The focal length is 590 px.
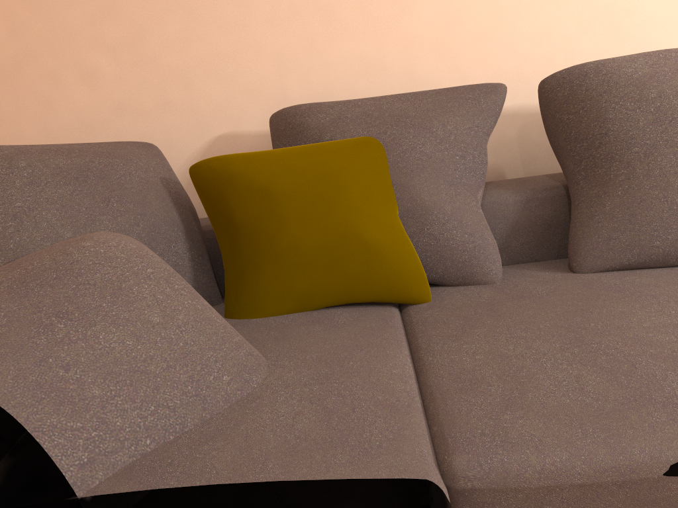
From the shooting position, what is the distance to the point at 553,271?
1654 mm

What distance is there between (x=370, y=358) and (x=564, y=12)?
152cm

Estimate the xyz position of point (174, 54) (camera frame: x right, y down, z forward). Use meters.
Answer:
(-0.59, -0.72, 2.11)

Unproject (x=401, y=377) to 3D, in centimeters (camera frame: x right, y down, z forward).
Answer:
(12, 25, 117)

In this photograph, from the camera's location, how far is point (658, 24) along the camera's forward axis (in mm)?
2057

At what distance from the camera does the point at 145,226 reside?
5.13 feet

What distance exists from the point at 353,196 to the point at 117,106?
1.11 meters

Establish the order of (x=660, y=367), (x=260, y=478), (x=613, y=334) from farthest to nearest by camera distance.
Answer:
(x=613, y=334)
(x=660, y=367)
(x=260, y=478)

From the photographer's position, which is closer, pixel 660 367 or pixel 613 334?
pixel 660 367

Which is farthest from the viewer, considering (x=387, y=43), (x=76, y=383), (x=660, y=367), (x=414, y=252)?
(x=387, y=43)

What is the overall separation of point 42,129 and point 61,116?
0.31 ft

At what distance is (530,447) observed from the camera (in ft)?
2.98

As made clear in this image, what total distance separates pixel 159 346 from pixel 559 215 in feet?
4.13

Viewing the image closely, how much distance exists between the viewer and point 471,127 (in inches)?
68.2

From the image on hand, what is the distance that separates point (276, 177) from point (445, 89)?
0.65 m

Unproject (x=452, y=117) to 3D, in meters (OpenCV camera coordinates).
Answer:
(0.34, -0.40, 1.73)

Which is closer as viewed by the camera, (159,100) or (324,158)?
(324,158)

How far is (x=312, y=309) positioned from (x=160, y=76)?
3.74 feet

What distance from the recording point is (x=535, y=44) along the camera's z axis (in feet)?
6.83

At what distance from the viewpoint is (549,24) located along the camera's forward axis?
6.77 feet

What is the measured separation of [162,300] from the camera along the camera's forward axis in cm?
112

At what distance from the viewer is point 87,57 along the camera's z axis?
6.93 feet
